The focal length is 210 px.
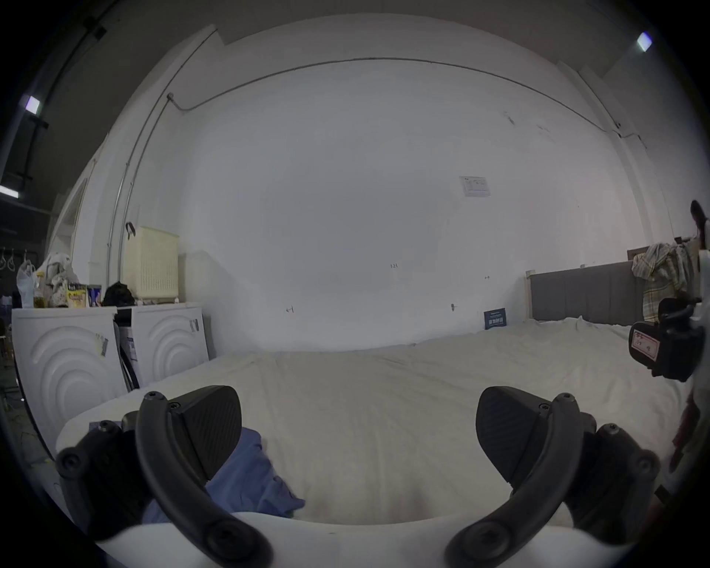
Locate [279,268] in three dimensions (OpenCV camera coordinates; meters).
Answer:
(-0.466, -0.101, 1.234)

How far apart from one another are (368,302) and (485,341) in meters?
0.674

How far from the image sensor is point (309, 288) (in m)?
1.220

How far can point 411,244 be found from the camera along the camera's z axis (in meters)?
1.213

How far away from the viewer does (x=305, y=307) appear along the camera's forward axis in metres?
1.216

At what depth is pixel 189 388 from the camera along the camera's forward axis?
21.85 inches

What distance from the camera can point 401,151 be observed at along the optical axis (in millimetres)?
1245

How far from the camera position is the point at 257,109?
131.3cm

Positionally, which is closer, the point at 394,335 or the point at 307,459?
the point at 307,459

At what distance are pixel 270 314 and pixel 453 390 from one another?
3.544 ft

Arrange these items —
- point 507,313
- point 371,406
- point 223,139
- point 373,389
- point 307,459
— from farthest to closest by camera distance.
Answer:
point 223,139, point 507,313, point 373,389, point 371,406, point 307,459

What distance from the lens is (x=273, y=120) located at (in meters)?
1.293

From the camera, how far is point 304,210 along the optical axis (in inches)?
48.92

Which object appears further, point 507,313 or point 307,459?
point 507,313

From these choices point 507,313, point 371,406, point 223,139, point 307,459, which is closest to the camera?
point 307,459

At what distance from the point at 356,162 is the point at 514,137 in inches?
59.95

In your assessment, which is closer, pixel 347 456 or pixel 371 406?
pixel 347 456

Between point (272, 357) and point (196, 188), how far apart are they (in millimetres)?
1493

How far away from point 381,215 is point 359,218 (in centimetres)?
13.9

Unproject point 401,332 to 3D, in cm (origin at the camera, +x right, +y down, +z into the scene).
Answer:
(26.7, 27.8, 118.7)

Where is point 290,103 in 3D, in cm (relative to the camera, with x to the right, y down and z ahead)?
(-54.9, -153.9, 129.9)

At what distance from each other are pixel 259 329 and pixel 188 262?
0.807 meters

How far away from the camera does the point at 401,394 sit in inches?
21.29
